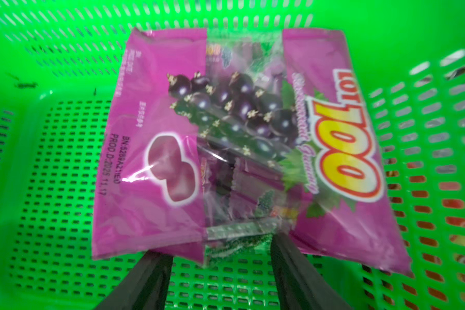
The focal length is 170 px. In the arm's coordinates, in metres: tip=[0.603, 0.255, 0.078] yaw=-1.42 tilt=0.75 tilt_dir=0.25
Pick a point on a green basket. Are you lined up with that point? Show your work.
Green basket: pixel (58, 187)
Spot straight below the gripper: (223, 249)
Error right in the image ≈ -0.172 m
Error up in the image ≈ 0.035 m
Image right, in the arm's axes = (cos(yaw), sin(yaw)) = (cos(-1.42), sin(-1.42)) = (0.150, -0.989)
Image up, in the arm's axes = (-sin(yaw), cos(yaw)) = (0.989, 0.150)
Move = error right * image right + error up * image up = -0.172 * (0.150, -0.989) + 0.035 * (0.989, 0.150) = (0.009, 0.175) m
New position = tip + move = (0.603, 0.255) + (0.009, 0.175) = (0.612, 0.430) m
Distance to move = sqrt(0.009^2 + 0.175^2) = 0.175 m
Lined up (within 0.02 m)? 0.175 >= 0.02, so no
